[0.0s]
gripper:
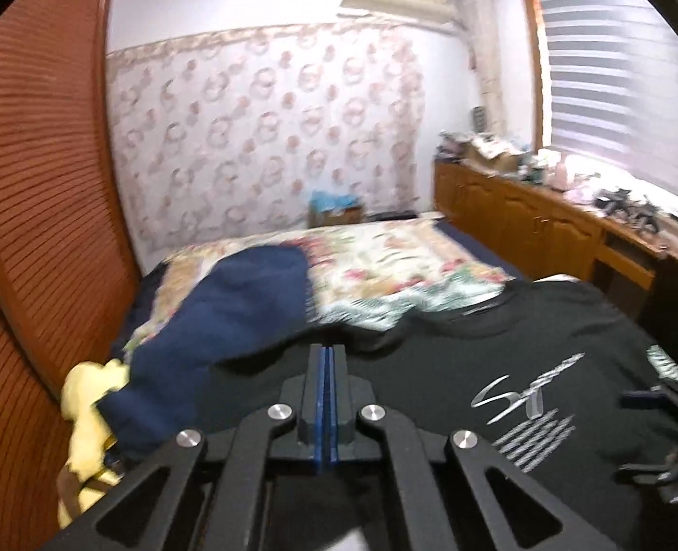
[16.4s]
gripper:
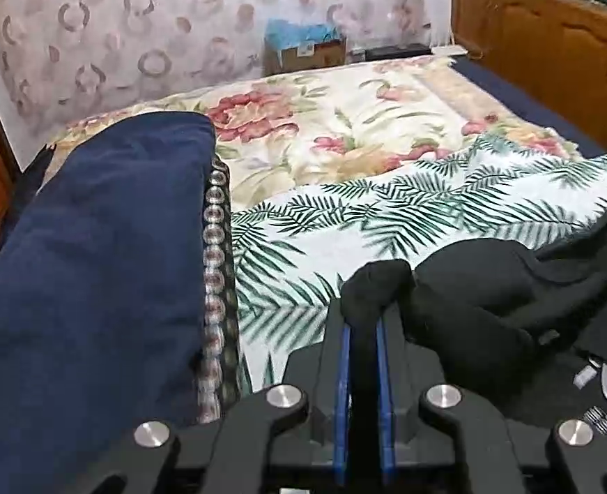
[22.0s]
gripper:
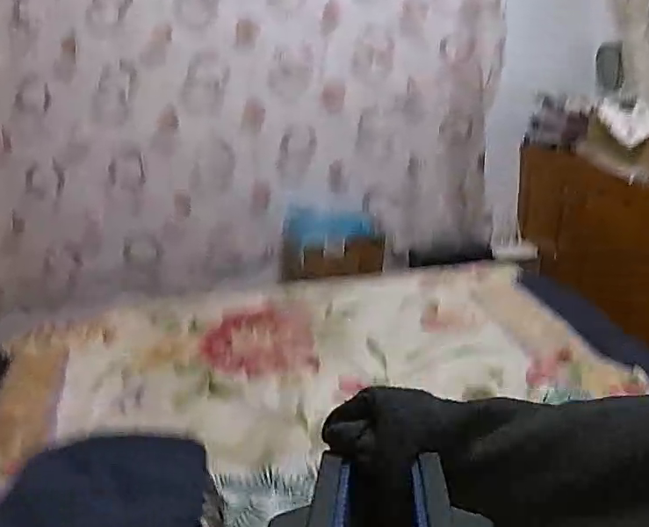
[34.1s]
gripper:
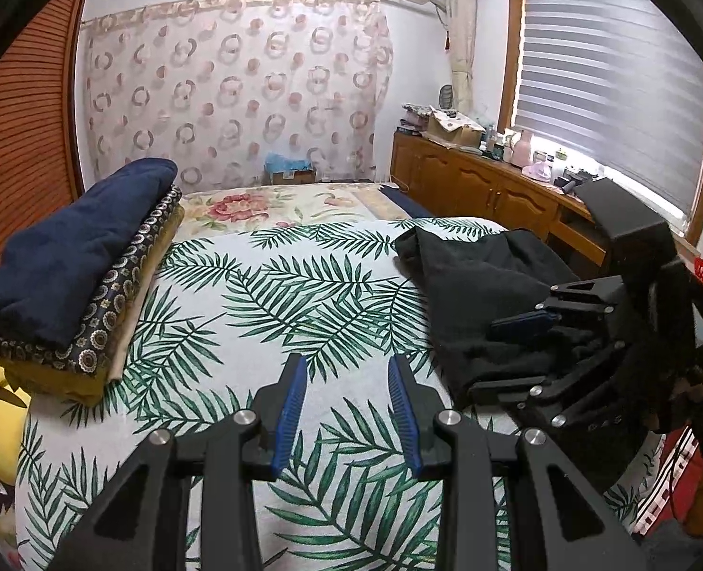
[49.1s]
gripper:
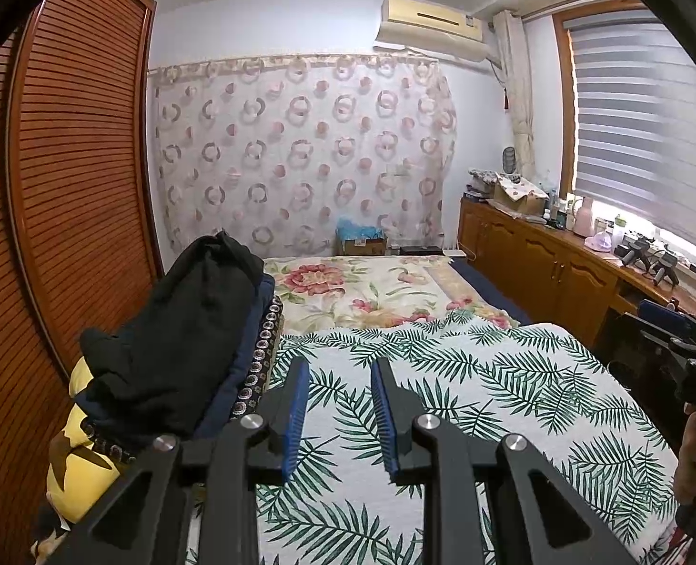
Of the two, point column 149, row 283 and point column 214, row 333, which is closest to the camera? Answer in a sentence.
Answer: Comparing point column 149, row 283 and point column 214, row 333, the smaller distance from the camera belongs to point column 214, row 333.
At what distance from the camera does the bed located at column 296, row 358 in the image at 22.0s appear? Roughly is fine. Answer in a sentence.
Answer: Seen from the camera, the bed located at column 296, row 358 in the image at 22.0s lies at a depth of 109 cm.
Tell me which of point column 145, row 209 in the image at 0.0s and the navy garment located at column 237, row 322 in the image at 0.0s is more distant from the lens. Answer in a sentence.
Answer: Between point column 145, row 209 in the image at 0.0s and the navy garment located at column 237, row 322 in the image at 0.0s, the one lying at greater depth is point column 145, row 209 in the image at 0.0s.
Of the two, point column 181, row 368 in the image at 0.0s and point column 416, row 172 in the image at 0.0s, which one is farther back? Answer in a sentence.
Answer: Between point column 181, row 368 in the image at 0.0s and point column 416, row 172 in the image at 0.0s, the more distant from the lens is point column 416, row 172 in the image at 0.0s.
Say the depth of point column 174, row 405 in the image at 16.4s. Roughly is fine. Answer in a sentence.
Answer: The z-distance from the camera to point column 174, row 405 in the image at 16.4s is 16 cm.
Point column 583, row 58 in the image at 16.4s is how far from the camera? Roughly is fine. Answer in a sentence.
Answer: Looking through the camera, point column 583, row 58 in the image at 16.4s is about 122 cm away.
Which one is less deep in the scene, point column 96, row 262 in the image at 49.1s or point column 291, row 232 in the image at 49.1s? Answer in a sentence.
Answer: Between point column 291, row 232 in the image at 49.1s and point column 96, row 262 in the image at 49.1s, the nearer to the camera turns out to be point column 96, row 262 in the image at 49.1s.
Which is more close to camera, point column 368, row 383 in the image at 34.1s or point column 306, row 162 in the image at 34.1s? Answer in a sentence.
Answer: Of point column 368, row 383 in the image at 34.1s and point column 306, row 162 in the image at 34.1s, nearest the camera position is point column 368, row 383 in the image at 34.1s.
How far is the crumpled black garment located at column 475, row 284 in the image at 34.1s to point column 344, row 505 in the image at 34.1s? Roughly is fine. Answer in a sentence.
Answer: The straight-line distance between the crumpled black garment located at column 475, row 284 in the image at 34.1s and point column 344, row 505 in the image at 34.1s is 21 cm.
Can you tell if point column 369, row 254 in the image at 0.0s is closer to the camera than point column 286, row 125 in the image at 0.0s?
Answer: Yes
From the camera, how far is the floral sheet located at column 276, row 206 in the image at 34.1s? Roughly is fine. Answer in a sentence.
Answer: The floral sheet located at column 276, row 206 in the image at 34.1s sits 117 cm from the camera.
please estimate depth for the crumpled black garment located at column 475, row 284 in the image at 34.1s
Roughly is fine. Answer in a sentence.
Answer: The camera is separated from the crumpled black garment located at column 475, row 284 in the image at 34.1s by 25 cm.
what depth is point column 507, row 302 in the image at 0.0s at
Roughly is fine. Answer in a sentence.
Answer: The camera is separated from point column 507, row 302 in the image at 0.0s by 40 cm.
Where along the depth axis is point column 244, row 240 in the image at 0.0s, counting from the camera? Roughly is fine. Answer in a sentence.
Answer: The camera depth at point column 244, row 240 in the image at 0.0s is 138 cm.
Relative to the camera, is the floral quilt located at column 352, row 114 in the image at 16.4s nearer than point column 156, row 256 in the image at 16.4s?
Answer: No
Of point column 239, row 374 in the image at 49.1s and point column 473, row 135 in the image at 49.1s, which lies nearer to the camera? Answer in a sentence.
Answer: Of point column 239, row 374 in the image at 49.1s and point column 473, row 135 in the image at 49.1s, the camera is closer to point column 239, row 374 in the image at 49.1s.
